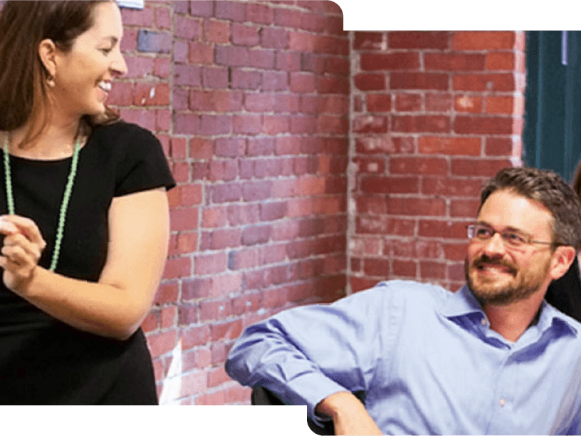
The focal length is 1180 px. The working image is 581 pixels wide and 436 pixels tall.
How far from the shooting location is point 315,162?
2.79m

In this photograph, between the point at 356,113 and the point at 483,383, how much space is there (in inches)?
28.4

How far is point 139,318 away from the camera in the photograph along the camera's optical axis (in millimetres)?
2611

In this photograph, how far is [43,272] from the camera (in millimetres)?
2520

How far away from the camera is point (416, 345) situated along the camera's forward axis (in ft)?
8.25

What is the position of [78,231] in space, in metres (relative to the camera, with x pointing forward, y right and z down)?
(2.52, -0.45, 0.03)

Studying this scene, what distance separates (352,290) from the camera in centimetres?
279

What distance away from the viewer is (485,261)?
2.52 m

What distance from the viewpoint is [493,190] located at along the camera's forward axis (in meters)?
2.58

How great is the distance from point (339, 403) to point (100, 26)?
95cm

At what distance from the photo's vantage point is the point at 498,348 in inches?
98.7

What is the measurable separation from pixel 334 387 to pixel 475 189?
59 cm

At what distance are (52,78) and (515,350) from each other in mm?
1142

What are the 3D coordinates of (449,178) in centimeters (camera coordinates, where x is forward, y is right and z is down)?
(273, 37, -9)

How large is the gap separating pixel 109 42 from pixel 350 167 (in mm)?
642

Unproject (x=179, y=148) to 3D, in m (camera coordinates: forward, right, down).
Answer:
(2.66, -0.25, -0.16)

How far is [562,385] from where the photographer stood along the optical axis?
250 centimetres

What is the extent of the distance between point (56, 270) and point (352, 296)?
64 centimetres
